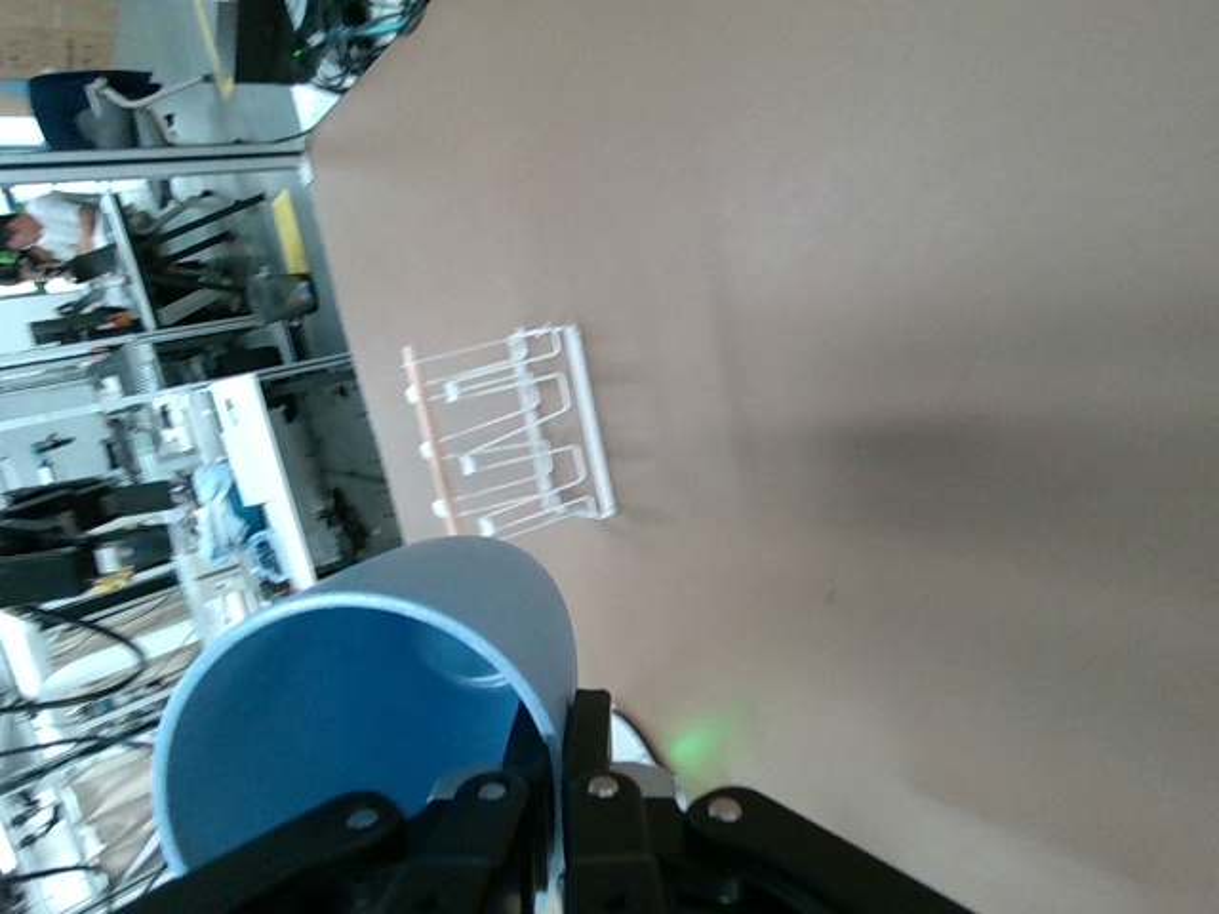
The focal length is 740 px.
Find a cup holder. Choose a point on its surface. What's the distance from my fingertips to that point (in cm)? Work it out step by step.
Where the fingertips would meet: at (565, 728), depth ~ 16.4 cm
Cup holder: at (505, 429), depth ~ 106.8 cm
Ahead = object depth - fingertip depth = 106.8 - 16.4 = 90.4 cm
Right of the fingertips ~ -14.6 cm
Down from the fingertips ~ -10.4 cm
Straight-line distance = sqrt(ahead**2 + right**2 + down**2) = sqrt(90.4**2 + (-14.6)**2 + (-10.4)**2) = 92.2 cm
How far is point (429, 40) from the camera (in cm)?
94.3
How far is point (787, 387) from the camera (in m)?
0.64
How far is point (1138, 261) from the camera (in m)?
0.40
